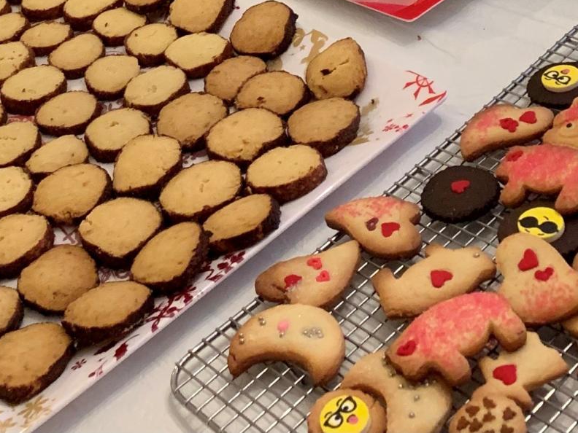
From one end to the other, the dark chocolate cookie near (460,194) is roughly 5 cm.
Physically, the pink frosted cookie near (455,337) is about 8 cm in length.
